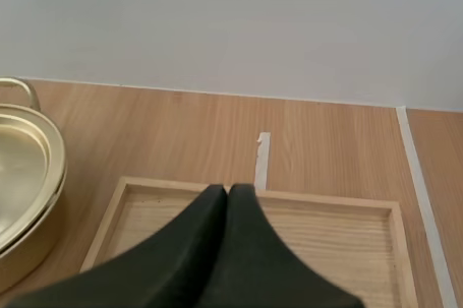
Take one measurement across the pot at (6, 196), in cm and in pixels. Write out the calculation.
Real size ≈ 18.2 cm
Endpoints: (6, 78), (6, 291)
Size in pixels = 291 - 78 = 213 px
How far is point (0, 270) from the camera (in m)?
0.29
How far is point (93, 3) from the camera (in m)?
0.41
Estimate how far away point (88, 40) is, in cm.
44.9
